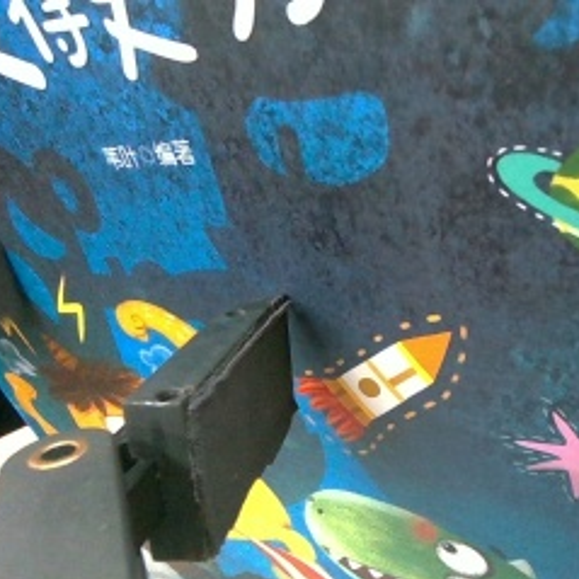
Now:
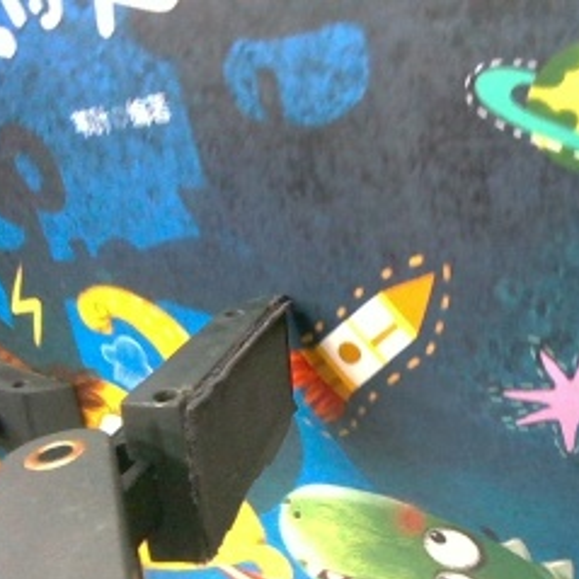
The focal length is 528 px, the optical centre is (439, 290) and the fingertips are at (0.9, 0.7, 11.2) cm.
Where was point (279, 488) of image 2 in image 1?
[304, 487]
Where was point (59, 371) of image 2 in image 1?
[102, 366]
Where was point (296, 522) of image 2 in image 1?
[319, 516]
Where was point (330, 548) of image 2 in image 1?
[350, 541]
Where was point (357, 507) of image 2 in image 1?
[375, 513]
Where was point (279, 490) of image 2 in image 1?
[304, 489]
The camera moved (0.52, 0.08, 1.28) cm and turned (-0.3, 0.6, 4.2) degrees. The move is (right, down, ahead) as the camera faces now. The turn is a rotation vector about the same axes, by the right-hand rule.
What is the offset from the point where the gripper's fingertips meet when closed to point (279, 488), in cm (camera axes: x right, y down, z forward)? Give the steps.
Same point in image 1: (304, 487)
Lens distortion: small
Without the rotation = (304, 487) rotated by (0.3, -0.6, -4.2) degrees = (313, 494)
Shift in x = 313 - 279 = 34 px
Pixels from centre = 313 - 439 = -126 px
Depth = (focal length × move right - pixels from centre × move ahead) / shift = (528 × 0.52 - (-126) × 1.28) / 34 = (274.56 - (-161.28)) / 34 = 435.84 / 34 = 12.8 cm
Right of the camera = (x - centre x) × depth / focal length = (279 - 439) × 12.8 / 528 = -3.9 cm
Down from the camera = (y - centre y) × depth / focal length = (488 - 290) × 12.8 / 528 = 4.8 cm
Offset = (right, down, depth) - fingertips = (-3.9, 4.8, 12.8) - (0.9, 0.7, 11.2) = (-4.8, 4.1, 1.6) cm
Between the fingers? no
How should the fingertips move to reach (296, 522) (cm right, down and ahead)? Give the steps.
Same point in image 1: (319, 516)
Lens distortion: small
Without the rotation = (319, 516) rotated by (0.3, -0.6, -4.2) degrees = (330, 522)
Shift in x = 330 - 296 = 34 px
Pixels from centre = 330 - 439 = -109 px
Depth = (focal length × move right - pixels from centre × move ahead) / shift = (528 × 0.52 - (-109) × 1.28) / 34 = (274.56 - (-139.52)) / 34 = 414.08 / 34 = 12.2 cm
Right of the camera = (x - centre x) × depth / focal length = (296 - 439) × 12.2 / 528 = -3.3 cm
Down from the camera = (y - centre y) × depth / focal length = (522 - 290) × 12.2 / 528 = 5.4 cm
Offset = (right, down, depth) - fingertips = (-3.3, 5.4, 12.2) - (0.9, 0.7, 11.2) = (-4.2, 4.7, 1.0) cm
Between the fingers? no
